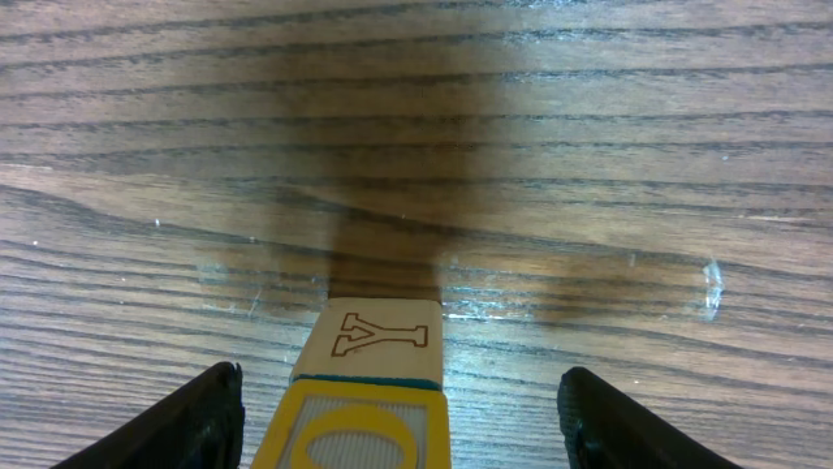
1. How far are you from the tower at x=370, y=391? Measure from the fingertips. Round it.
0.02m from the fingertips.
